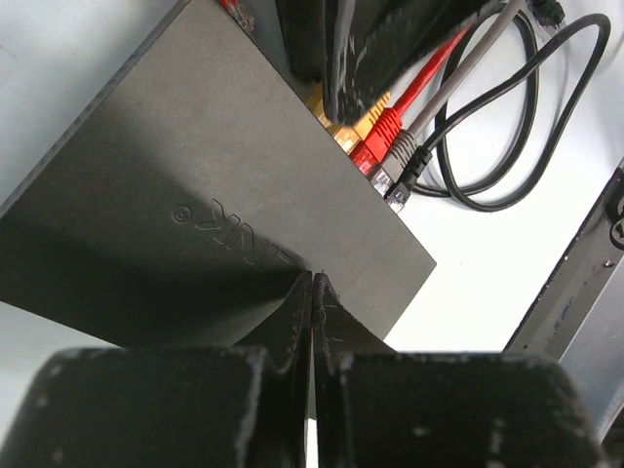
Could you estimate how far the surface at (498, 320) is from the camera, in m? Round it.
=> 0.31
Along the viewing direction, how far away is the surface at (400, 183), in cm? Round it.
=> 18
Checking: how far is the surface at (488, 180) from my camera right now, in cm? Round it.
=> 24
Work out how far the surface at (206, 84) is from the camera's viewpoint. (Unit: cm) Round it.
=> 11
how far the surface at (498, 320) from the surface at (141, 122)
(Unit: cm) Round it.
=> 30
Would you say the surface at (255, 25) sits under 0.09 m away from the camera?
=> no
